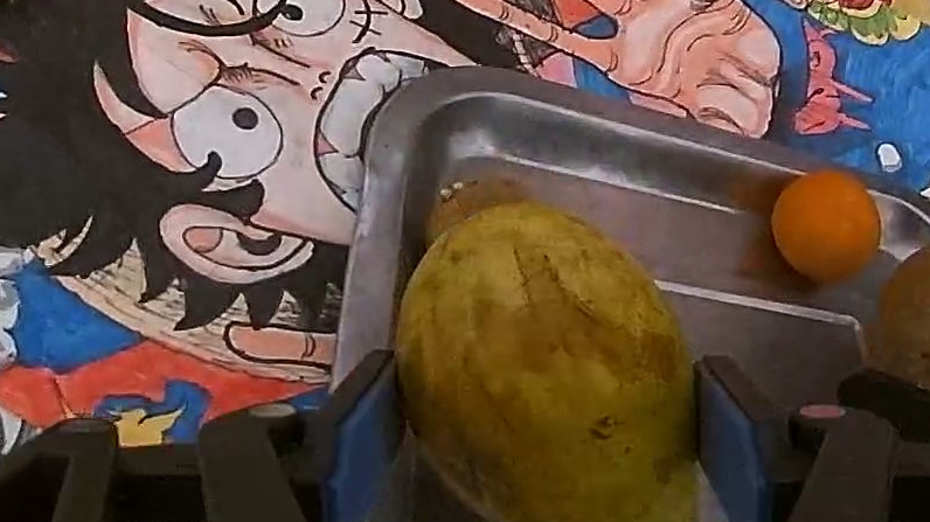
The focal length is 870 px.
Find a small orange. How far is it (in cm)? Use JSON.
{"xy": [828, 230], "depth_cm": 23.9}
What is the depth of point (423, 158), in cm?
21.6
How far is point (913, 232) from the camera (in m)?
0.271
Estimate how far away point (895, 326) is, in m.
0.196
